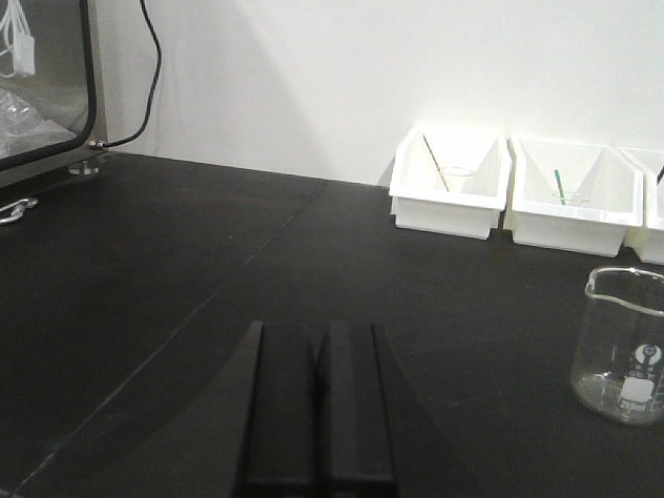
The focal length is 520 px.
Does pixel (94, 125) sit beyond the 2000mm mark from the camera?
Nope
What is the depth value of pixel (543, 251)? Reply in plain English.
694mm.
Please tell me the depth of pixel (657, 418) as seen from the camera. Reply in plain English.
391mm or so.
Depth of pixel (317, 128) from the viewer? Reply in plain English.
Estimated at 942mm.
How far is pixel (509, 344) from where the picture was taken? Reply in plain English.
486mm, roughly.
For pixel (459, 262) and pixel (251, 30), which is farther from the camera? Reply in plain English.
Pixel (251, 30) is the more distant one.
